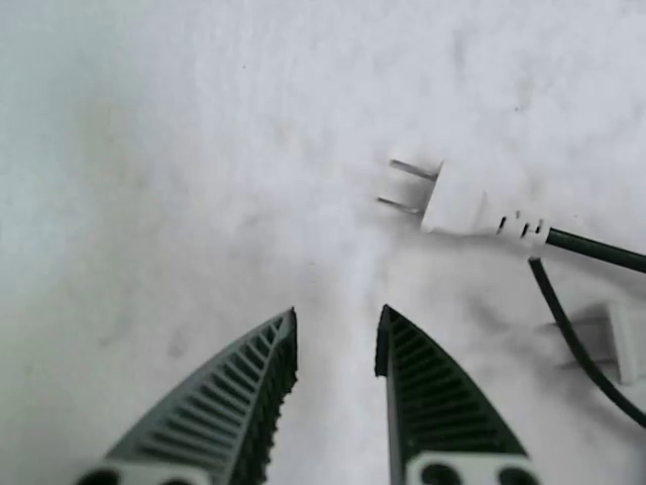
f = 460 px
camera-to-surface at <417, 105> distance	137mm.
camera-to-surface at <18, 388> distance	155mm.
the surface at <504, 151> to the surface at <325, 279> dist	64mm.
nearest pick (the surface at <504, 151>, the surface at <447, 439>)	The surface at <447, 439>.
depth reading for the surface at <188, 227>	147mm.
